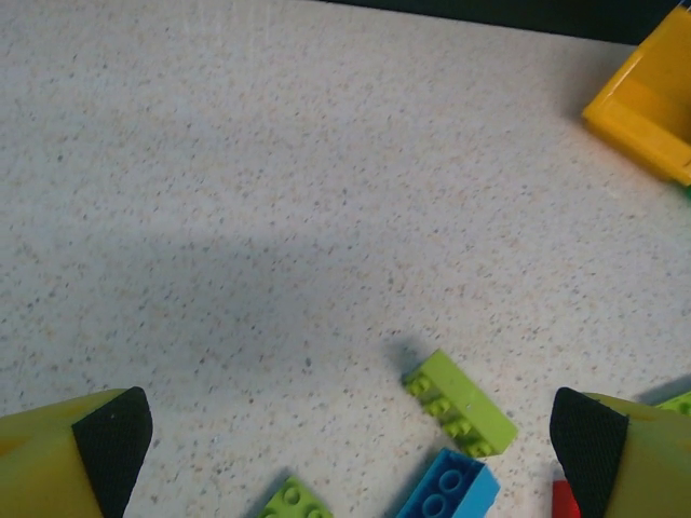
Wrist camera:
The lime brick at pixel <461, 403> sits 23.9 cm from the camera.
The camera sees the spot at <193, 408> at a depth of 23.9 cm.
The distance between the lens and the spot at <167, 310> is 26.5 cm.
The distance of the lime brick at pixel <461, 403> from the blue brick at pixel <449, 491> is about 4.6 cm.
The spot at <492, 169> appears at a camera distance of 38.6 cm.
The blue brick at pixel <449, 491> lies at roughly 22.0 cm from the camera.
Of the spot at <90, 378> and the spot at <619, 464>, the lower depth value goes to the spot at <619, 464>.
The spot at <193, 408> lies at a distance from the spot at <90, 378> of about 6.1 cm.
